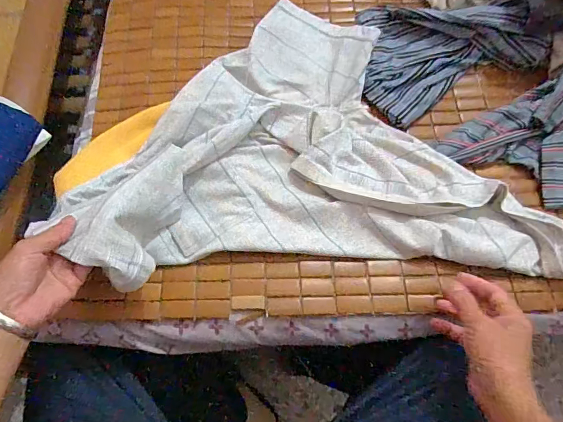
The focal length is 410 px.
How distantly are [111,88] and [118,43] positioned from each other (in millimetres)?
86

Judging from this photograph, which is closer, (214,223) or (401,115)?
(214,223)

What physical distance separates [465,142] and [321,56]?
0.240 meters

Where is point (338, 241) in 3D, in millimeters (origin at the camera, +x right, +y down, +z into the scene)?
(67, 37, 509)

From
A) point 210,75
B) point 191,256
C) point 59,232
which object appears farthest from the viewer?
point 210,75

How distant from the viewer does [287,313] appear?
19.12 inches

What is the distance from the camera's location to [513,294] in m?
0.498

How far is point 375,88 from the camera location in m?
0.592

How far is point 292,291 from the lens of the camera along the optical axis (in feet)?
1.618

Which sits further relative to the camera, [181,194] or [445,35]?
[445,35]

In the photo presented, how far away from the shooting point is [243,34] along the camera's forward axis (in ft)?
2.166

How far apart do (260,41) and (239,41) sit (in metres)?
0.047

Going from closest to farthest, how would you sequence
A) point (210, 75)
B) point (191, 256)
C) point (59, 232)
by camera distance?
point (59, 232) → point (191, 256) → point (210, 75)

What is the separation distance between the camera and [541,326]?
1.650ft

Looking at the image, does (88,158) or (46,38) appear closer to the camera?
(88,158)

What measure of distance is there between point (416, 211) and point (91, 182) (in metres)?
0.411

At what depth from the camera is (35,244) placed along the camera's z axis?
1.190ft

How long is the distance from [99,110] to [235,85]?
0.665 feet

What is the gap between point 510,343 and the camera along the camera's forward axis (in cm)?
38.8

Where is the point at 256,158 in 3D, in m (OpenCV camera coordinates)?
(-0.035, -0.070, 0.546)

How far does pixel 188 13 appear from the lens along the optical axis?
26.17 inches

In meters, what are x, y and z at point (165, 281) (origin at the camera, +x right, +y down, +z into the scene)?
(-0.138, 0.084, 0.483)

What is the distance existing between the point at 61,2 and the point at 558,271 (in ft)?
2.735
